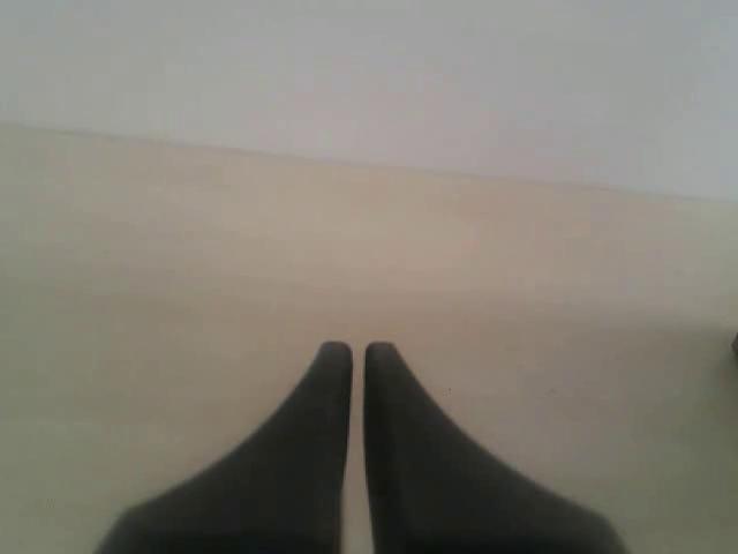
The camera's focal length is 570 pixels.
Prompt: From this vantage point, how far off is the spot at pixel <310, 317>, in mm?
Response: about 432mm

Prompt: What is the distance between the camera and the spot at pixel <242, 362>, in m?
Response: about 0.382m

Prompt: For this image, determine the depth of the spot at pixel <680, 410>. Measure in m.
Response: about 0.405m

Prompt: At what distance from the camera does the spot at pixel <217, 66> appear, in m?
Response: about 0.615m

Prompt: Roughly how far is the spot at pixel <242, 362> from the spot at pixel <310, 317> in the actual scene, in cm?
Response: about 6.9cm

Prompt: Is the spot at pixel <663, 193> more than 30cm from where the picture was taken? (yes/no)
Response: yes

